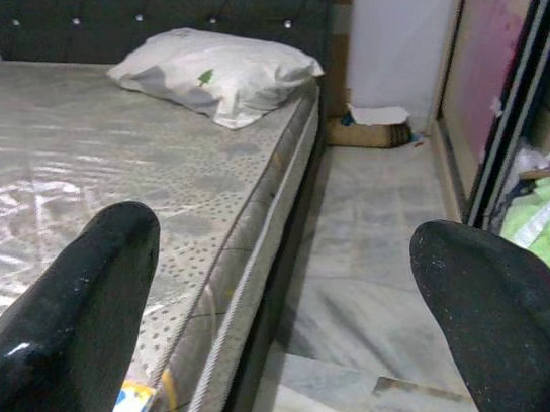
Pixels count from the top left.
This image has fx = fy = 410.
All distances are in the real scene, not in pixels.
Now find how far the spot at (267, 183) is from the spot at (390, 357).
0.480 m

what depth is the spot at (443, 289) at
0.092 m

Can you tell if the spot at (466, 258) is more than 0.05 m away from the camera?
Yep

